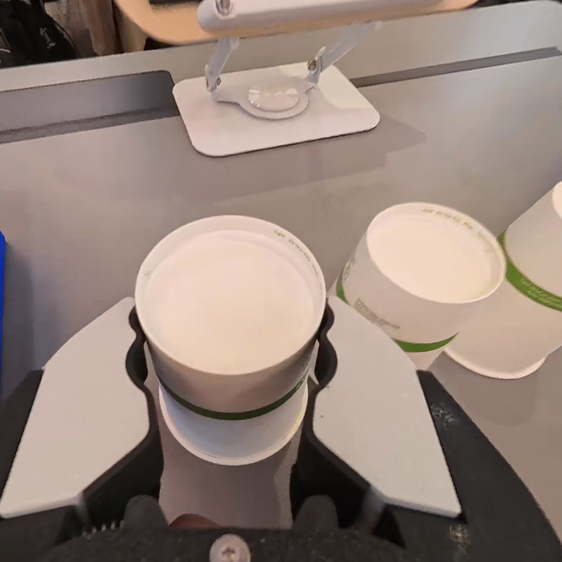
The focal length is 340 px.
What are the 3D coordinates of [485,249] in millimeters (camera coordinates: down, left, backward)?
(-13, -93, -177)

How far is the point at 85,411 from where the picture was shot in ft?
0.222

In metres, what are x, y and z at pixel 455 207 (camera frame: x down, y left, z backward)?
(-0.066, -0.163, -0.366)

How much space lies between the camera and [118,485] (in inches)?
2.25

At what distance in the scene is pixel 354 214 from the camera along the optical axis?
13.67 inches

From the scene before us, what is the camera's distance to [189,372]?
94 mm

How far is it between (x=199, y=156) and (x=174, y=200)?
73 millimetres

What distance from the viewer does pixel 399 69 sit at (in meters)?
0.533

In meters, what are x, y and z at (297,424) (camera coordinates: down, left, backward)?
(0.079, -0.008, -0.178)

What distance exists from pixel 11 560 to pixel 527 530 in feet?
0.273

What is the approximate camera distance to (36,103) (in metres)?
0.413

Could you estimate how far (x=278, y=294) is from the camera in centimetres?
11.1

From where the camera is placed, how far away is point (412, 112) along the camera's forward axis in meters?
0.468

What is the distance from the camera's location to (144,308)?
0.101 meters

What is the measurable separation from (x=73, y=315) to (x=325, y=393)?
239 mm

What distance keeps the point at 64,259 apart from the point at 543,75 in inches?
25.54
